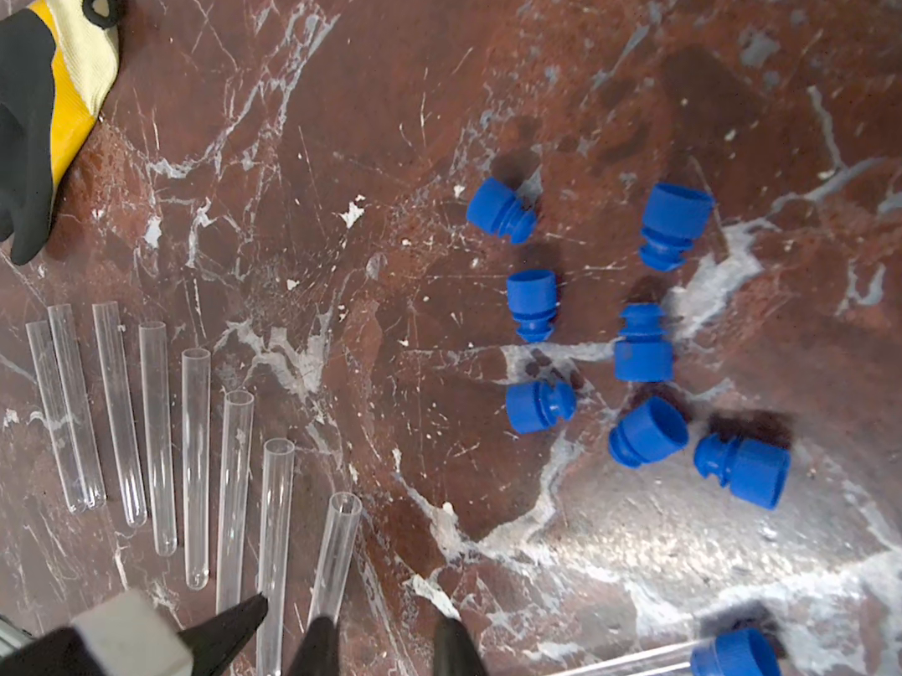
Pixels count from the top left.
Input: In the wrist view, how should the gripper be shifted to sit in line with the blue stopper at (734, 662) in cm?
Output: 10.0 cm to the right and 6.5 cm down to line up with the blue stopper at (734, 662).
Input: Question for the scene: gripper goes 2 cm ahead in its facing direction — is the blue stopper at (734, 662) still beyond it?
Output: yep
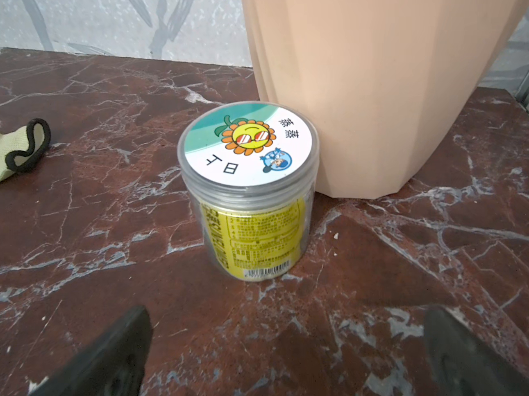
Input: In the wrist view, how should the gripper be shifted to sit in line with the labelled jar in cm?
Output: 2.0 cm to the left and 1.3 cm up to line up with the labelled jar.
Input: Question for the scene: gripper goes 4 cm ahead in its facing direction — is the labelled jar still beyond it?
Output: yep
